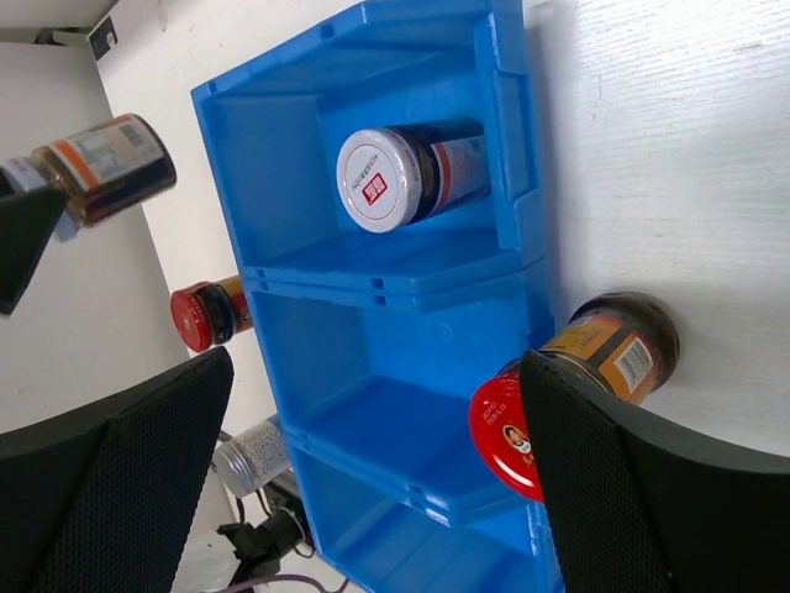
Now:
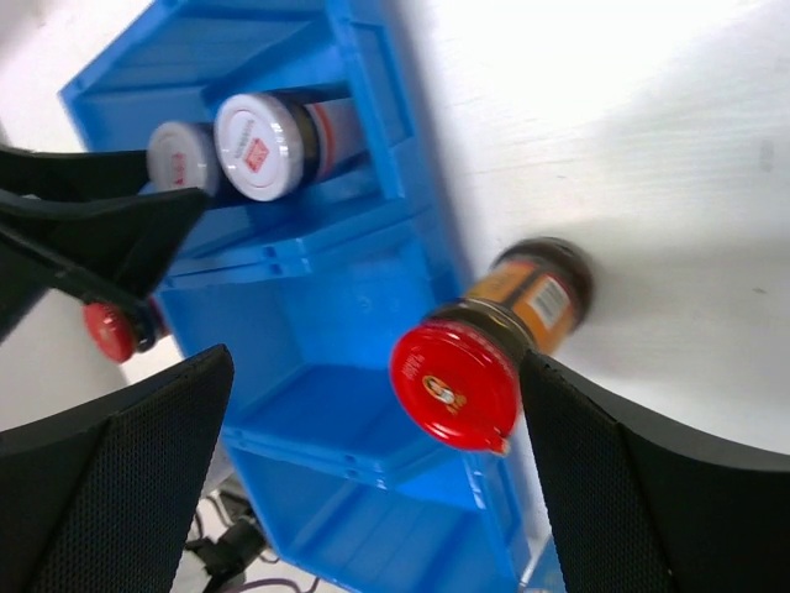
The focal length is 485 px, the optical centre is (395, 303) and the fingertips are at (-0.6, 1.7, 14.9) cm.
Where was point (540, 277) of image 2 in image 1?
[627, 337]
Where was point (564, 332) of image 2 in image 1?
[646, 394]
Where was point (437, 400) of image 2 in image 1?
[514, 450]
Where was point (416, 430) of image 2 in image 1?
[488, 474]
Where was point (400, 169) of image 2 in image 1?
[520, 223]
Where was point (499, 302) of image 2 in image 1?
[585, 359]
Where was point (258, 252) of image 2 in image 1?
[365, 281]
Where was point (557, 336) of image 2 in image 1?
[638, 397]
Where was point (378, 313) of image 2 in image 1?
[461, 344]
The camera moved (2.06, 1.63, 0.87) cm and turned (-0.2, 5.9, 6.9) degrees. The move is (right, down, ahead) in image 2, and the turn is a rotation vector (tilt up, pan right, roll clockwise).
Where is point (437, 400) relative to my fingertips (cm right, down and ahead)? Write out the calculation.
In image 1: (514, 450)
Lens distortion: small
With the camera's turn undone = (514, 450) rotated by (0.2, -5.9, -6.9) degrees = (478, 433)
Parallax in x = 478 - 437 = 41 px
Pixels from centre = 478 - 395 = 83 px
Depth = (focal length * move right - pixels from centre * move ahead) / parallax = (485 * 2.06 - 83 * 0.87) / 41 = (999.1 - 72.21) / 41 = 926.89 / 41 = 22.6 cm
Right of the camera = (x - centre x) * depth / focal length = (437 - 395) * 22.6 / 485 = 2.0 cm
Down from the camera = (y - centre y) * depth / focal length = (400 - 303) * 22.6 / 485 = 4.5 cm
From the fingertips = (right, down, depth) - fingertips = (2.0, 4.5, 22.6) - (-0.6, 1.7, 14.9) = (2.6, 2.8, 7.7) cm
If I closed now, would that point be between the fingertips? no
